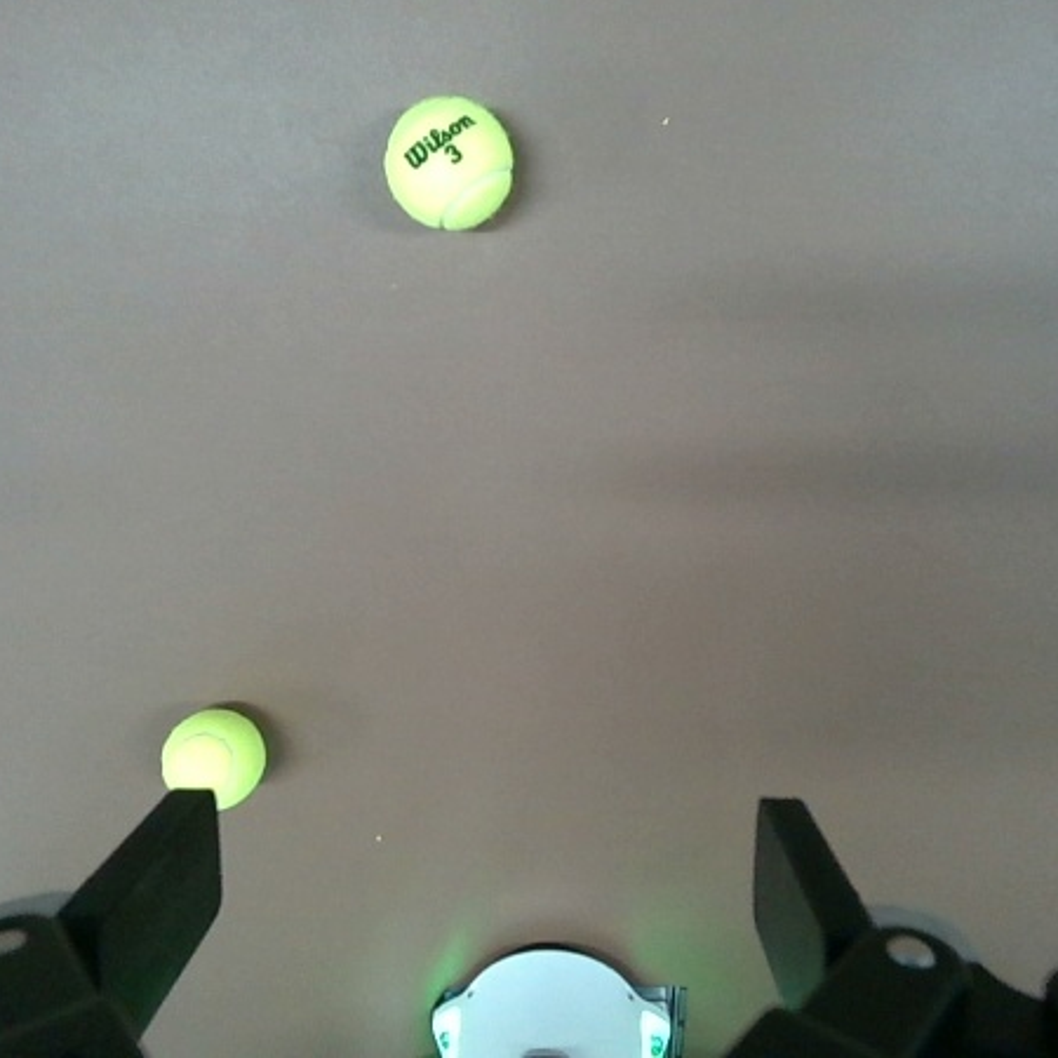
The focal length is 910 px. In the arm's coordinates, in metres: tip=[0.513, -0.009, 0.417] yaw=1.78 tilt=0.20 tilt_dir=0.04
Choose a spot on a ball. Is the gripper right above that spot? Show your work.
Ball: at (447, 163)
Spot straight below the gripper: (550, 408)
Offset right in the picture ≈ -0.049 m
Offset up in the picture ≈ 0.142 m
Picture right, in the arm's axes = (cos(yaw), sin(yaw)) = (cos(1.78), sin(1.78)) = (-0.208, 0.978)
Picture up, in the arm's axes = (-sin(yaw), cos(yaw)) = (-0.978, -0.208)
Move = offset right × picture right + offset up × picture up = -0.049 × (-0.208, 0.978) + 0.142 × (-0.978, -0.208) = (-0.129, -0.077) m
New position = tip + move = (0.513, -0.009) + (-0.129, -0.077) = (0.384, -0.086) m
Length of the move = √((-0.129)² + (-0.077)²) = 0.150 m
Lined up (within 0.02 m)? 0.150 ≥ 0.02, so no
